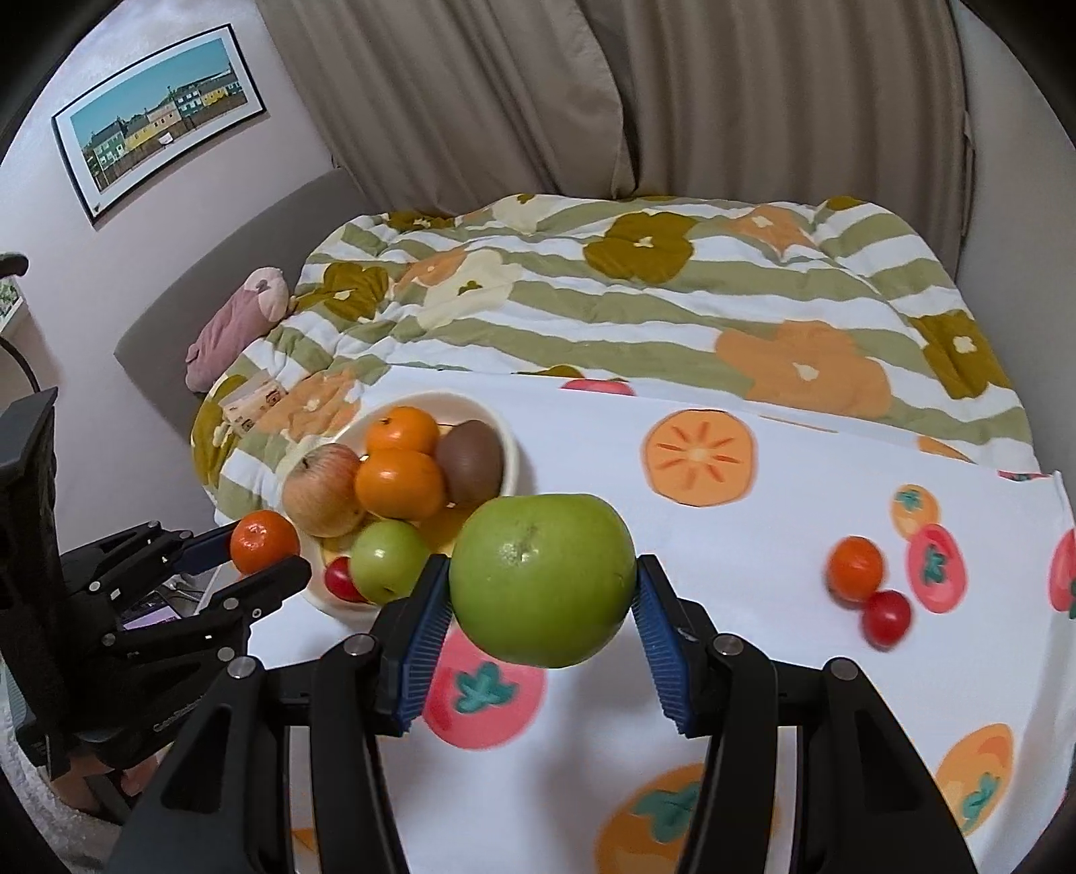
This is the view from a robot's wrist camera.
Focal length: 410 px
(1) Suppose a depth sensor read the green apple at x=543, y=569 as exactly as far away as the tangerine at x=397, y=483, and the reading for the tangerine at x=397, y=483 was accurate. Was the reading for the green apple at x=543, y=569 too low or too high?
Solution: too high
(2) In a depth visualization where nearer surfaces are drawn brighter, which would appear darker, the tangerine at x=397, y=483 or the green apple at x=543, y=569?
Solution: the tangerine
